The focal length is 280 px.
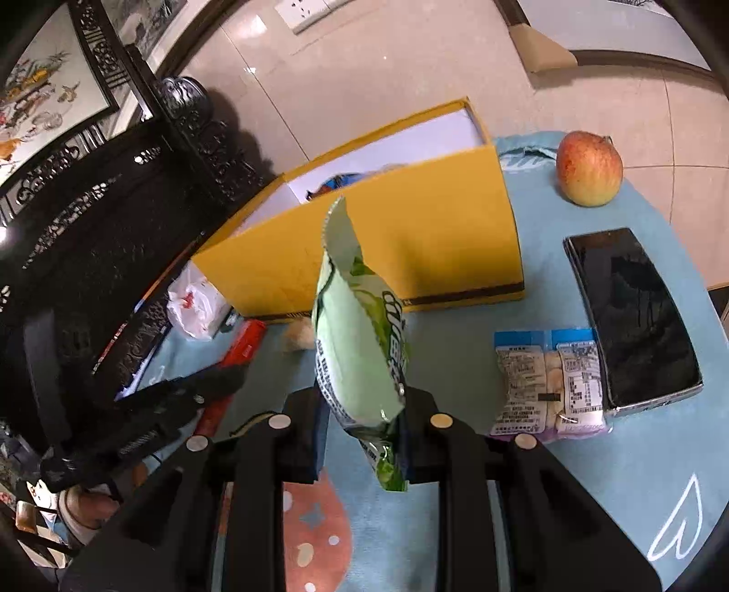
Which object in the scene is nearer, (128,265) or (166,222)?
(128,265)

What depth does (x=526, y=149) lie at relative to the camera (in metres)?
0.331

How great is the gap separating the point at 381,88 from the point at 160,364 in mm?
614

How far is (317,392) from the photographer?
0.304 feet

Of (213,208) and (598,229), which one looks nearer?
(598,229)

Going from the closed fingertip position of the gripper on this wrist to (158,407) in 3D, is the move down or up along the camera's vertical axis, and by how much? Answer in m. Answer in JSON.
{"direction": "down", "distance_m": 0.025}

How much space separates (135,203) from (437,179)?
1.864 feet

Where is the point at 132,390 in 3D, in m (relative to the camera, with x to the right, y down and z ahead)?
(-0.377, 0.153, 0.328)

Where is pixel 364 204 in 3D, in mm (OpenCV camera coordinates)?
(2, -59, 169)

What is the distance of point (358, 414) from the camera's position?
73mm

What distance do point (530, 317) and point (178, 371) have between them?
0.474 metres

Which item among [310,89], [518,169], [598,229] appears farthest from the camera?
[310,89]

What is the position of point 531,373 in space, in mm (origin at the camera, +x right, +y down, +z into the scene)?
(93, 41, 129)

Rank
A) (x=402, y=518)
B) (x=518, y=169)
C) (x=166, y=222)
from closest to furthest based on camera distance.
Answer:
(x=402, y=518) < (x=518, y=169) < (x=166, y=222)

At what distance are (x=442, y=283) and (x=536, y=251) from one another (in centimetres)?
9.9

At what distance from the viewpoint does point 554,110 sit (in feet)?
1.035

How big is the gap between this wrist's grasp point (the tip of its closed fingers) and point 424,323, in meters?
0.105

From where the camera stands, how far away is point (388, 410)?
75 millimetres

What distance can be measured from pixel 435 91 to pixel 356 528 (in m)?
0.568

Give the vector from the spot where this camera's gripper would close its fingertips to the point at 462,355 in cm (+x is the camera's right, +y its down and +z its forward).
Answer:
(6.9, 0.3, 5.4)

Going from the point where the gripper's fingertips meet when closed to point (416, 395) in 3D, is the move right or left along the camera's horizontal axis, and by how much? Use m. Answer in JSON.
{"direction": "right", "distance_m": 0.018}

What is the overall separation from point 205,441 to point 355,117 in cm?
54.9

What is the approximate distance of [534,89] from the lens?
304mm

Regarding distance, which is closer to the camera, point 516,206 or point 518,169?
point 516,206

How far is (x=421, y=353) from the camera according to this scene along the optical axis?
202 millimetres

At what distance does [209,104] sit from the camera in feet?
1.350

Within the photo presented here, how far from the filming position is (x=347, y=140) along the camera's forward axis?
1.621ft
